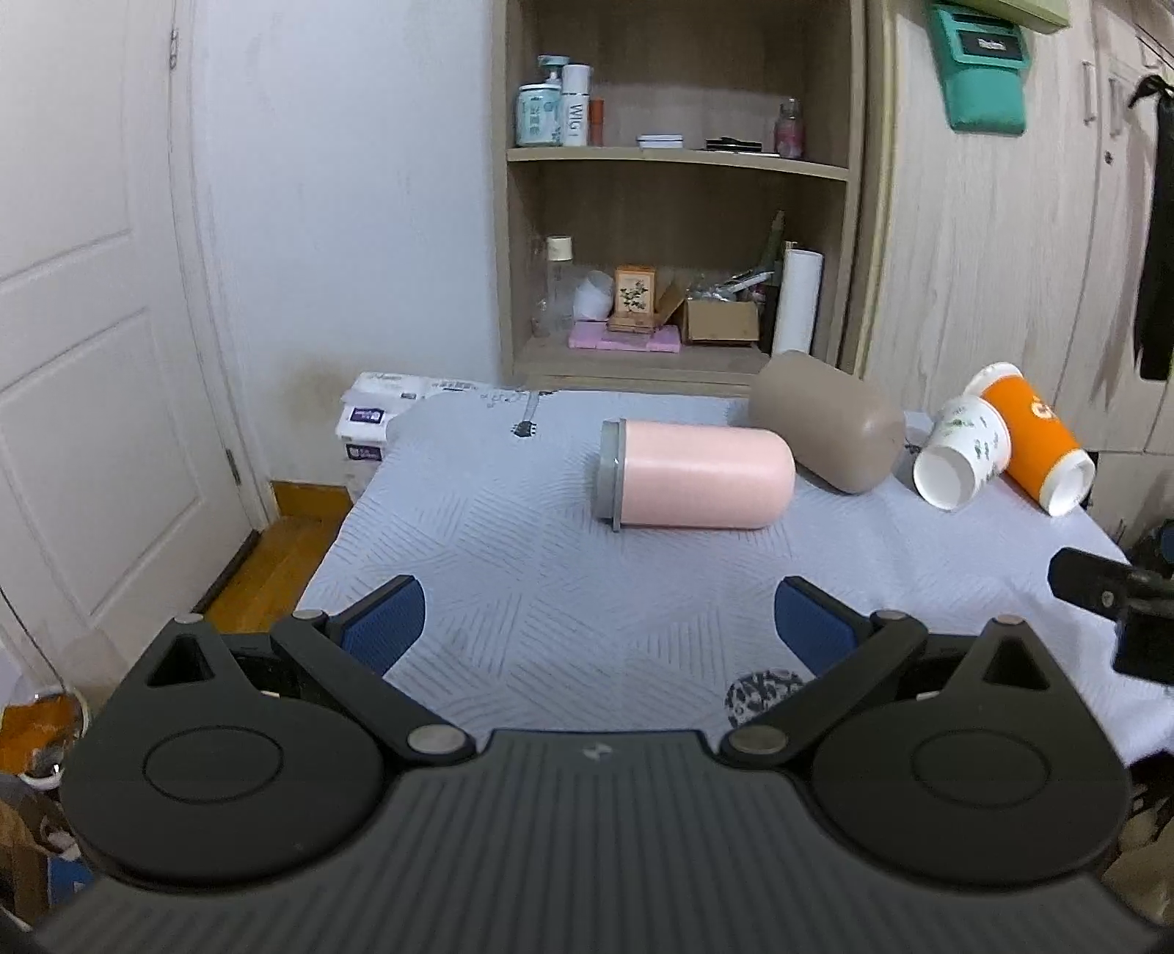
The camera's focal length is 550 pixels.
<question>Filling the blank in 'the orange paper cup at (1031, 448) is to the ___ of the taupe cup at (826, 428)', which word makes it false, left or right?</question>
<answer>Left.</answer>
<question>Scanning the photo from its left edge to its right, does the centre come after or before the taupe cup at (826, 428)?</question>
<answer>Before.</answer>
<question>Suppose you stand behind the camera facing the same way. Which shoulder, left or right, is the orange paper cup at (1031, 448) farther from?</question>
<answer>Left.</answer>
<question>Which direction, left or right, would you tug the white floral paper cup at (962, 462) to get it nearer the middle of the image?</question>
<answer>Left.</answer>
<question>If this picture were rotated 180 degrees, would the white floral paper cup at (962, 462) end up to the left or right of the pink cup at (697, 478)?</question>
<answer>Left.</answer>
